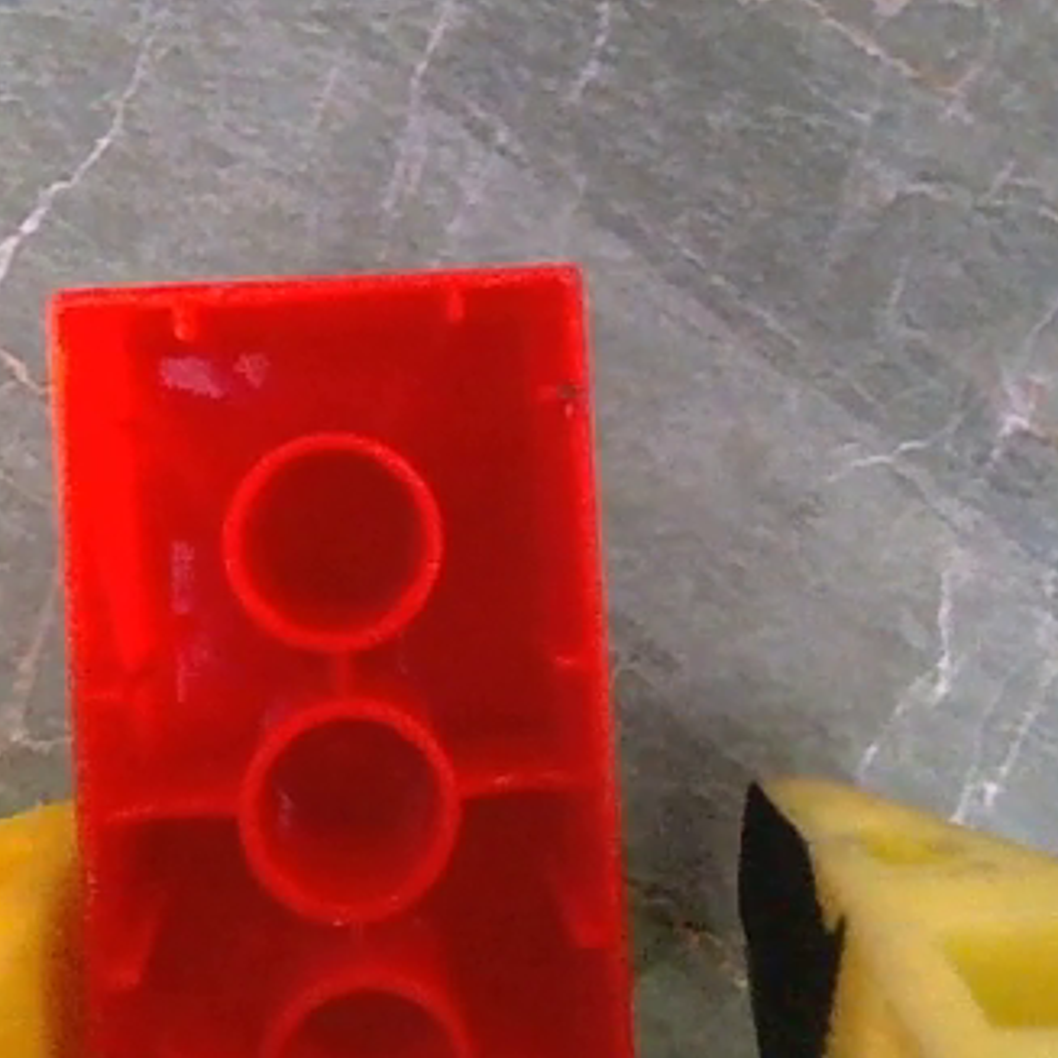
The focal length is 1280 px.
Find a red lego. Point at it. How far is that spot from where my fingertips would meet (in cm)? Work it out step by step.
Where the fingertips would meet: pixel (453, 852), depth ≈ 9.4 cm
Red lego: pixel (357, 946), depth ≈ 7.0 cm
Ahead = object depth - fingertip depth = 7.0 - 9.4 = -2.4 cm
Right of the fingertips ≈ -0.6 cm
Down from the fingertips ≈ -0.3 cm
Distance = sqrt(ahead^2 + right^2 + down^2) = sqrt((-2.4)^2 + (-0.6)^2 + (-0.3)^2) = 2.5 cm
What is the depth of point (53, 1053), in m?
0.070
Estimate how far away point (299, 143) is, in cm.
9.9
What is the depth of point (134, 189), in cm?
9.8
